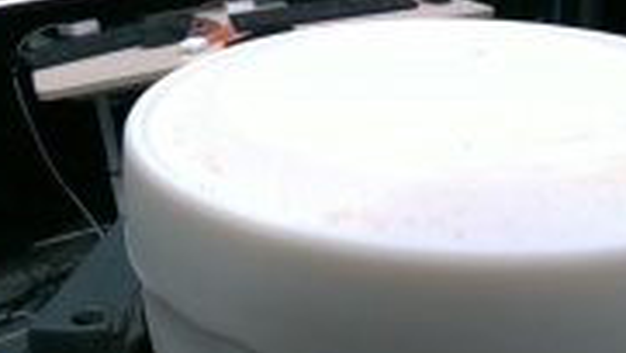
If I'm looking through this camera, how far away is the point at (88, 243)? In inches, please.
I'd estimate 86.5in.
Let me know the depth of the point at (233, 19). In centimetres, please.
Roughly 169.9cm.
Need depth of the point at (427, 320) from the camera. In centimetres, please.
Somewhere near 4.8cm.
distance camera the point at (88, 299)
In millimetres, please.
Maybe 77mm.
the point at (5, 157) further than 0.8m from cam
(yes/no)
yes
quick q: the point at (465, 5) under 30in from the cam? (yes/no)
no
